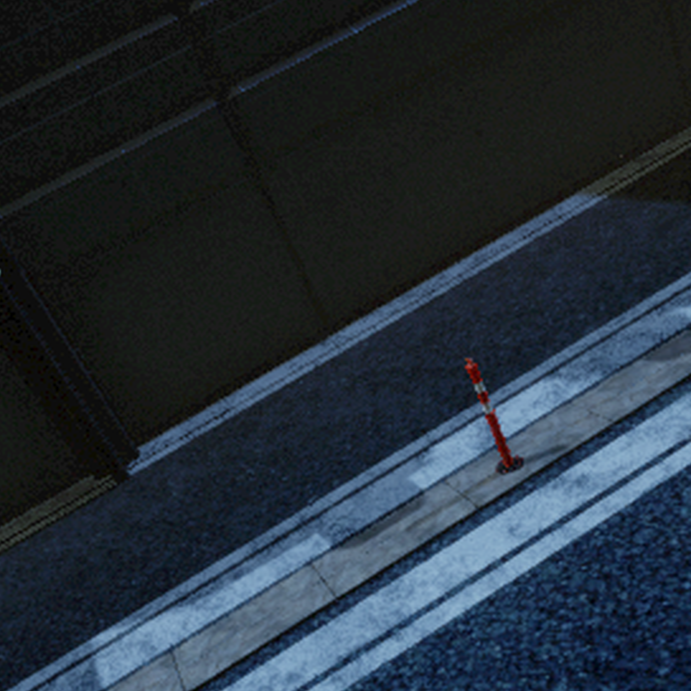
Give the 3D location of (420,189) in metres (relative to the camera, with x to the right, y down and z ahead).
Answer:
(0.94, -1.92, 10.82)

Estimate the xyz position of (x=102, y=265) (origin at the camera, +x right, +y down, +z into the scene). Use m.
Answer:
(-2.82, -0.87, 9.54)

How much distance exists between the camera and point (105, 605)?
689 centimetres

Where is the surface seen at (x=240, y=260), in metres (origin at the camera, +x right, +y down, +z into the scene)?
(-1.30, -0.98, 10.12)

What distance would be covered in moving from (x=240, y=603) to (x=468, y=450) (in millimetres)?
2264

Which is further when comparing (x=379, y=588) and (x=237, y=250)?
(x=237, y=250)

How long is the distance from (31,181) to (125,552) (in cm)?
416

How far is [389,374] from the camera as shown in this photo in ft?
28.7

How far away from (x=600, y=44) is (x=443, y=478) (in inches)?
288

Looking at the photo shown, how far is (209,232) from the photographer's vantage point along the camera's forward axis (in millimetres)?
9926

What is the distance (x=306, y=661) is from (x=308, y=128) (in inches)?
259

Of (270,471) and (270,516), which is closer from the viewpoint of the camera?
(270,516)

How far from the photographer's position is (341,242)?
34.7ft

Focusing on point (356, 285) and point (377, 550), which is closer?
point (377, 550)

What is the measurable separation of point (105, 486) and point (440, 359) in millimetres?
4130

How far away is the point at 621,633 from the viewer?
173 inches

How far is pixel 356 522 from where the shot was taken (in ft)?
21.4

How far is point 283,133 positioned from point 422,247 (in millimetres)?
2405

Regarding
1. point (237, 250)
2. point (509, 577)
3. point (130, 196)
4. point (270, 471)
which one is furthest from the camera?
point (237, 250)

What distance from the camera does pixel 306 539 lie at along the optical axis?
21.5ft

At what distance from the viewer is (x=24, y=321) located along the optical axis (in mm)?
8454

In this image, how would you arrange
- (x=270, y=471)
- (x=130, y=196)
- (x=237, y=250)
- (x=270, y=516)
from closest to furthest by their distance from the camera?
1. (x=270, y=516)
2. (x=270, y=471)
3. (x=130, y=196)
4. (x=237, y=250)

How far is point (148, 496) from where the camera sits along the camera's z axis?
8.53 metres
